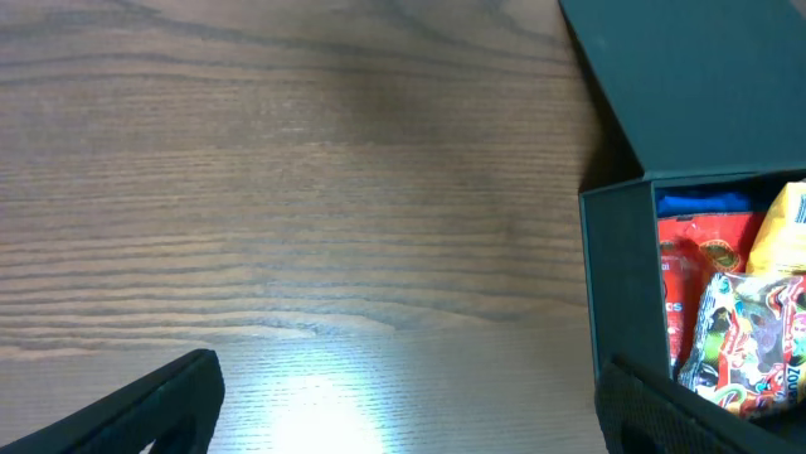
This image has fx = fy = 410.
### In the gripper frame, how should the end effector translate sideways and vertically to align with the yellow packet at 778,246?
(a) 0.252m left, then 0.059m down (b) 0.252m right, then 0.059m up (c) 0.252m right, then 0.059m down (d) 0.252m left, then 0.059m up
(c)

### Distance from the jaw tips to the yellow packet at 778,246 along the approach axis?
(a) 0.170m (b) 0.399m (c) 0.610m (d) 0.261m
(a)

